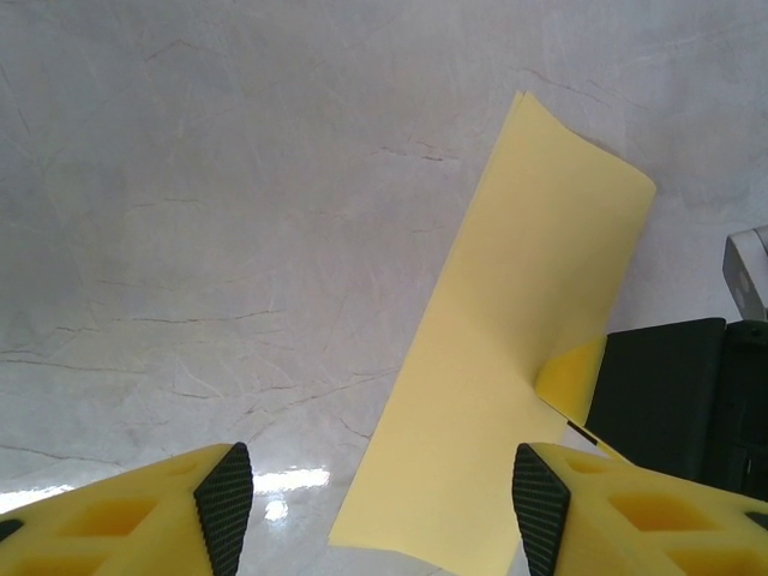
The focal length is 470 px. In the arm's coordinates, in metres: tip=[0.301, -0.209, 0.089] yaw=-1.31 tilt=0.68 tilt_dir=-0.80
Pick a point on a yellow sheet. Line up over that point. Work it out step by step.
Yellow sheet: at (537, 263)
Where the gripper would land: (251, 375)
Gap right in the picture ≈ 0.135 m
Gap up in the picture ≈ 0.029 m
Picture right, in the arm's axes = (cos(yaw), sin(yaw)) = (cos(-1.31), sin(-1.31)) = (0.258, -0.966)
Picture up, in the arm's axes = (-sin(yaw), cos(yaw)) = (0.966, 0.258)
Move = gap right · picture right + gap up · picture up = 0.135 · (0.258, -0.966) + 0.029 · (0.966, 0.258) = (0.063, -0.123) m
New position = tip + move = (0.301, -0.209) + (0.063, -0.123) = (0.364, -0.332) m
Distance to move = √(0.063² + (-0.123)²) = 0.138 m
Lined up already (within 0.02 m)? 0.138 ≥ 0.02, so no
